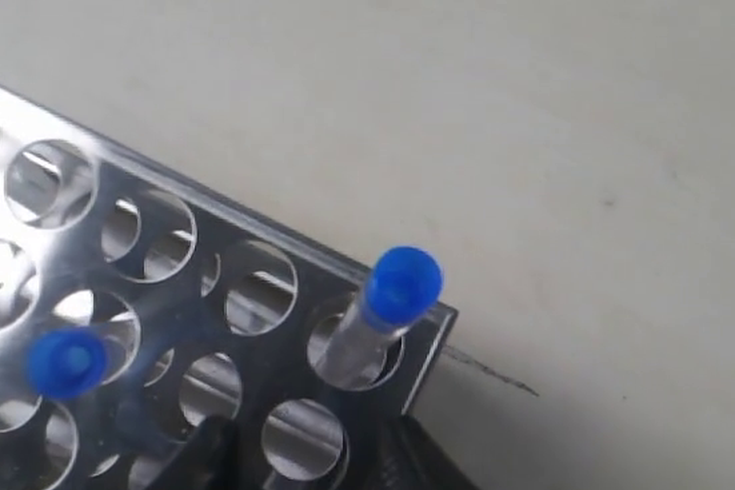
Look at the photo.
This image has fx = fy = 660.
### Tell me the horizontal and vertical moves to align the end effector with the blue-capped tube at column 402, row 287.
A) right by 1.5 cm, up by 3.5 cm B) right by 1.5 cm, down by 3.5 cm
A) right by 1.5 cm, up by 3.5 cm

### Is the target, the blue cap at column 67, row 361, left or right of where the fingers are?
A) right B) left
B) left

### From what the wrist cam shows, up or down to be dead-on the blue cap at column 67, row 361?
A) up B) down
A) up

